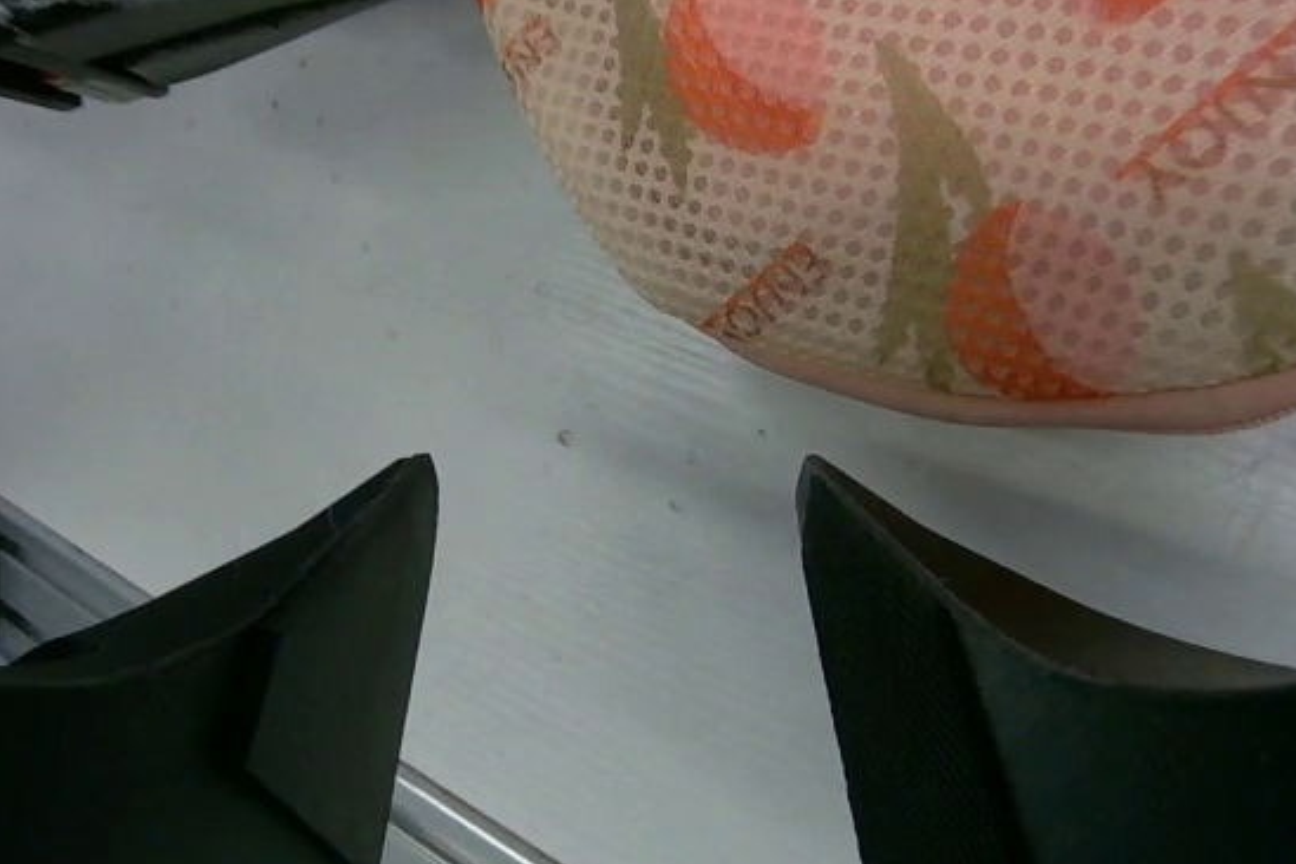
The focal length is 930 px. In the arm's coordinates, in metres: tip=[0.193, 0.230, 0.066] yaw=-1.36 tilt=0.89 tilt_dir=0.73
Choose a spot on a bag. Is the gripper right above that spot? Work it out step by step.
Bag: pixel (938, 81)
Where the gripper would land: (749, 403)
Error right in the image ≈ 0.049 m
Error up in the image ≈ 0.056 m
Image right, in the arm's axes = (cos(yaw), sin(yaw)) = (cos(-1.36), sin(-1.36)) = (0.209, -0.978)
Image up, in the arm's axes = (-sin(yaw), cos(yaw)) = (0.978, 0.209)
Move = error right × image right + error up × image up = 0.049 × (0.209, -0.978) + 0.056 × (0.978, 0.209) = (0.065, -0.036) m
Goal = tip + move = (0.193, 0.230) + (0.065, -0.036) = (0.258, 0.194) m
Distance to move = √(0.065² + (-0.036)²) = 0.074 m
Lined up (within 0.02 m)? 0.074 ≥ 0.02, so no
